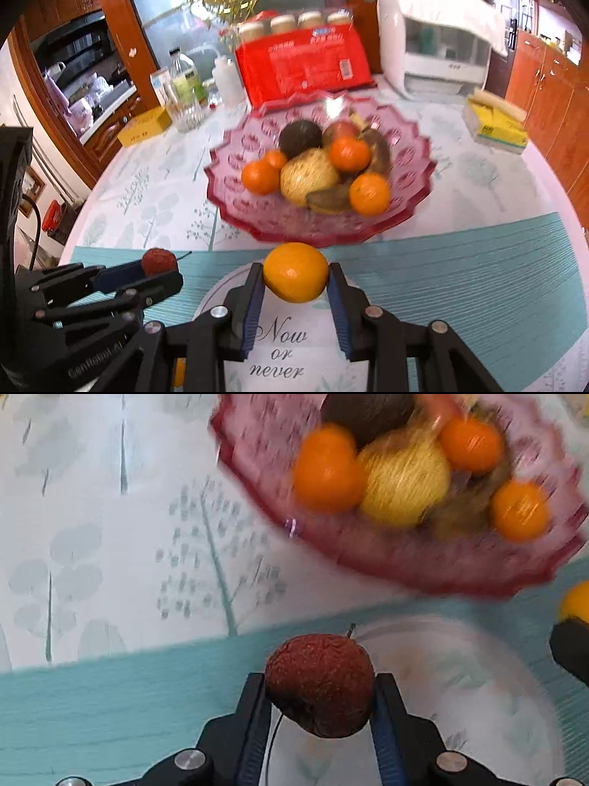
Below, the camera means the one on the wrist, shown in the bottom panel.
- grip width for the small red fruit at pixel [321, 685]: 30 millimeters
